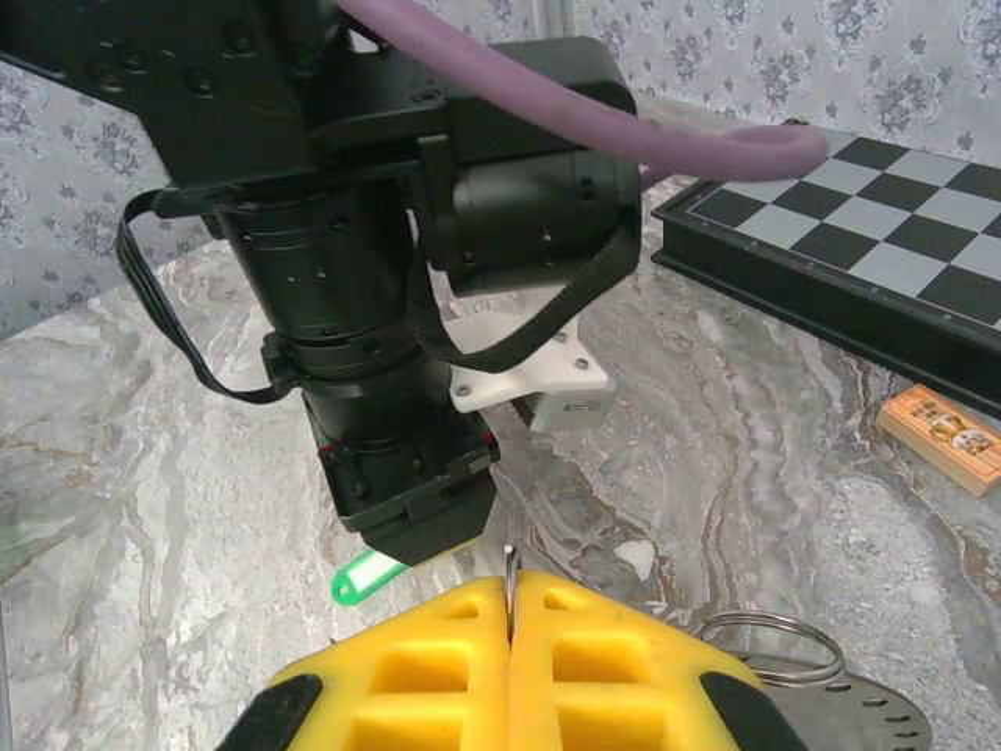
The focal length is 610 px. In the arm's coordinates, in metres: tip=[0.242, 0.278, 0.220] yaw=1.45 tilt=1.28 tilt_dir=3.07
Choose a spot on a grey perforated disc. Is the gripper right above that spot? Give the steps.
Grey perforated disc: pixel (853, 712)
Where the gripper would land: below the picture
Gap right in the picture: about 0.111 m
Gap up in the picture: about 0.044 m
Picture right, in the arm's axes = (cos(yaw), sin(yaw)) = (cos(1.45), sin(1.45)) = (0.121, 0.993)
Picture up, in the arm's axes = (-sin(yaw), cos(yaw)) = (-0.993, 0.121)
Move = gap right * picture right + gap up * picture up = 0.111 * (0.121, 0.993) + 0.044 * (-0.993, 0.121) = (-0.030, 0.116) m
Target = tip + move = (0.242, 0.278) + (-0.030, 0.116) = (0.212, 0.394) m
Distance to move = sqrt((-0.030)^2 + 0.116^2) = 0.120 m
Lined up (within 0.02 m)? 0.120 >= 0.02, so no
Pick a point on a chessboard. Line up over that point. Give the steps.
Chessboard: pixel (873, 251)
Where the gripper would land: below the picture
Gap right in the picture: about 0.211 m
Gap up in the picture: about 0.286 m
Picture right, in the arm's axes = (cos(yaw), sin(yaw)) = (cos(1.45), sin(1.45)) = (0.121, 0.993)
Picture up, in the arm's axes = (-sin(yaw), cos(yaw)) = (-0.993, 0.121)
Move = gap right * picture right + gap up * picture up = 0.211 * (0.121, 0.993) + 0.286 * (-0.993, 0.121) = (-0.258, 0.244) m
Target = tip + move = (0.242, 0.278) + (-0.258, 0.244) = (-0.016, 0.522) m
Distance to move = sqrt((-0.258)^2 + 0.244^2) = 0.355 m
Lined up before the move (within 0.02 m)? 0.355 >= 0.02, so no
